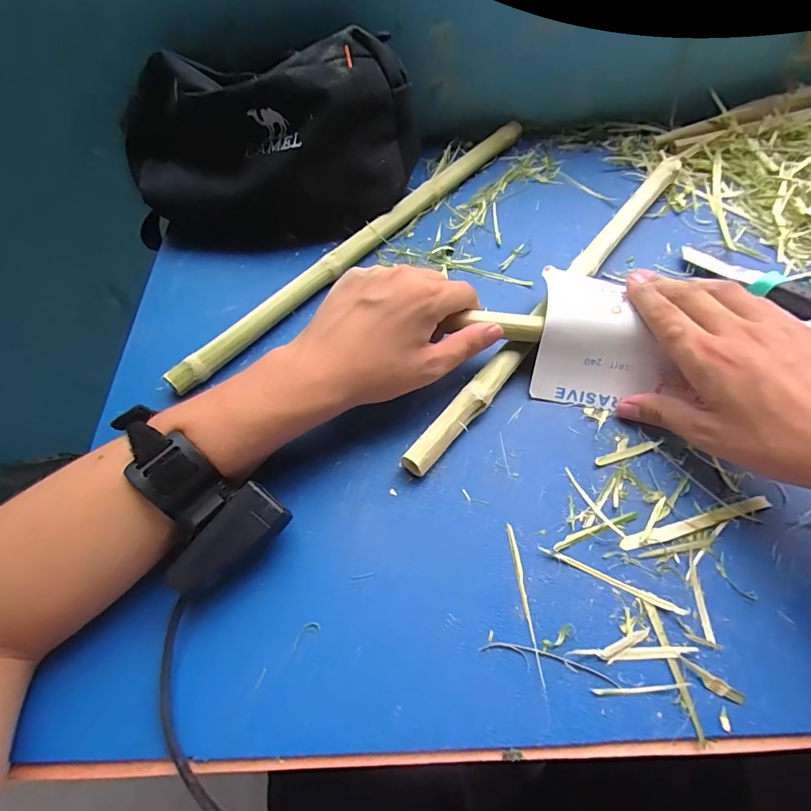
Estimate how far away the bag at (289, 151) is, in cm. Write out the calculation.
Edge pixels: (123, 136), (420, 138)
True size ≈ 28.7 cm
Size in the image = sqrt((420 - 123)^2 + (138 - 136)^2) = 297 px
Focal length ≈ 430 px
Depth = focal length * true size / size in the image = 430 * 28.7 / 297 = 41.6 cm
